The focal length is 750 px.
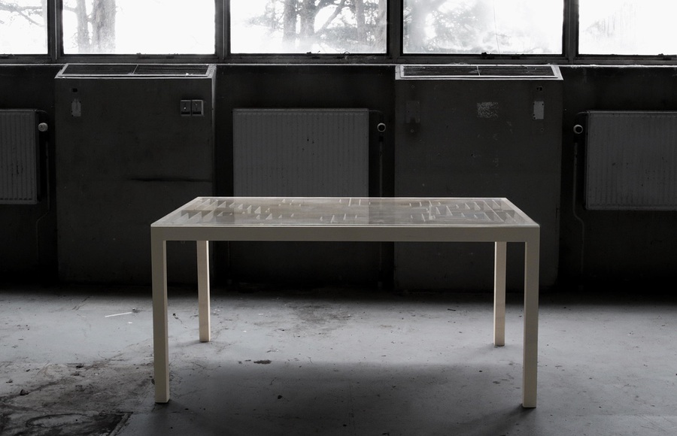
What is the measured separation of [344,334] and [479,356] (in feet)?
2.15

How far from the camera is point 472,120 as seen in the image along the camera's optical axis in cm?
434

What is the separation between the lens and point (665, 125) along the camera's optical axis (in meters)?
4.31

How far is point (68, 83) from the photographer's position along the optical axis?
441 centimetres

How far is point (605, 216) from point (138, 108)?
111 inches

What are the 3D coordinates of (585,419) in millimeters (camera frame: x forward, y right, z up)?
(2396, 785, -642)

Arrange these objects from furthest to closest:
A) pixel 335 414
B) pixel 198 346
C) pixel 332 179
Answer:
pixel 332 179, pixel 198 346, pixel 335 414

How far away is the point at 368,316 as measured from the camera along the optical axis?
382cm

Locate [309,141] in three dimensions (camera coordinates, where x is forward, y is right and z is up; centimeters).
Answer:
(441, -17, 45)

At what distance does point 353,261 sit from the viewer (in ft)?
14.9

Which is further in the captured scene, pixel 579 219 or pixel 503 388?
pixel 579 219

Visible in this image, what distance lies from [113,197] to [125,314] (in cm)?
91

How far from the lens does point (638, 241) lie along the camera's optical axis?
4.48 m

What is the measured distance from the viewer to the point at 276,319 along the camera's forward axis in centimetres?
373

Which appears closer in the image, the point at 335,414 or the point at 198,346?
the point at 335,414

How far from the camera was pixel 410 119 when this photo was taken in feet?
14.2

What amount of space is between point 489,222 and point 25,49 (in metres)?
3.43

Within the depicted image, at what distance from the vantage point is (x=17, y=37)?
468 centimetres

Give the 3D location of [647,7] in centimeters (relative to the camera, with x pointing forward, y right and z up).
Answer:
(451, 185, 126)

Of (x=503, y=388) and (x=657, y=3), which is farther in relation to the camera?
(x=657, y=3)

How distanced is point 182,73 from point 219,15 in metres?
0.44

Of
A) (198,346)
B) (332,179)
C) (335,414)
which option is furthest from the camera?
(332,179)

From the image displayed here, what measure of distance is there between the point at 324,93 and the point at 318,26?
439 millimetres
